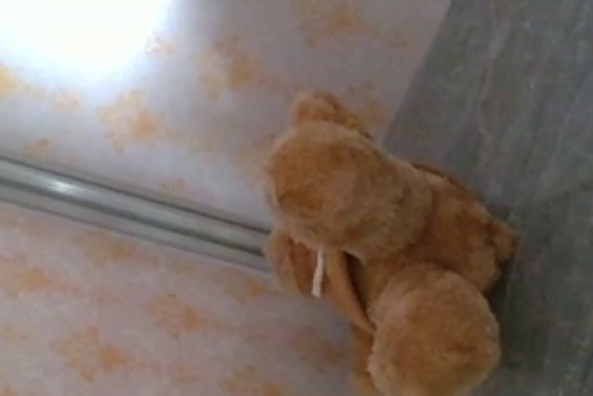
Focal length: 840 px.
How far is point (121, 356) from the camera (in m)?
0.597
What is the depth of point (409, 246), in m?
0.487
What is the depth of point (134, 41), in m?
0.687
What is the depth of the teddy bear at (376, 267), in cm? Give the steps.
True size: about 14.4 cm
Edges: (264, 189), (499, 352)
Apparent size = sqrt((499 - 264)^2 + (352 - 189)^2) = 286 px
Distance from the camera = focal length * true size / apparent size = 840 * 14.4 / 286 = 42.3 cm
